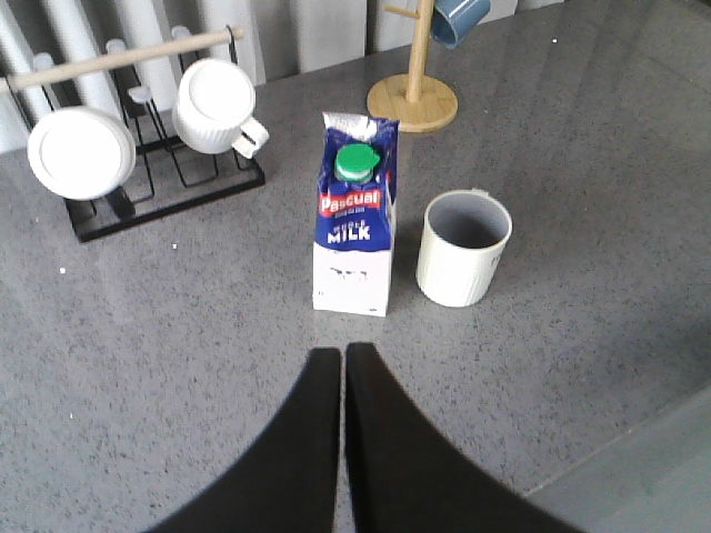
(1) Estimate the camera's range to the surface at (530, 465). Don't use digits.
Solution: forty-six centimetres
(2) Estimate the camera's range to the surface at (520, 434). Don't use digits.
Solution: forty-eight centimetres
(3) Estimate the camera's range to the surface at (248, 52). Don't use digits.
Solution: seventy-eight centimetres
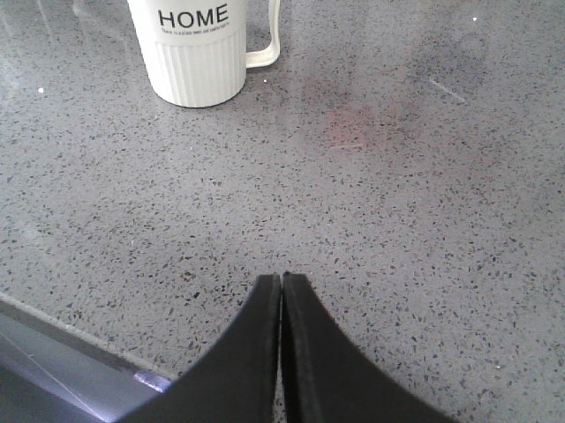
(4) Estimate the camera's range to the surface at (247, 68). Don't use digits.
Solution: thirty-six centimetres
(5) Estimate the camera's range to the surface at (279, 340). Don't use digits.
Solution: nine centimetres
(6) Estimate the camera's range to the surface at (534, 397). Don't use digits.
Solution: twenty-one centimetres
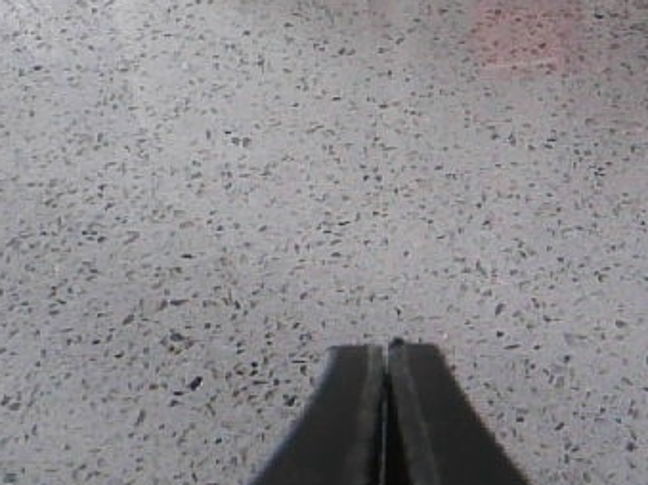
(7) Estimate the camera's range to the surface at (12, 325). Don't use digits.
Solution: twenty-five centimetres
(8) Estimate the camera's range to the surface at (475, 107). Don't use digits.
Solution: twenty-nine centimetres
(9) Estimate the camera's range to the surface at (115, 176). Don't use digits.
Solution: twenty-eight centimetres
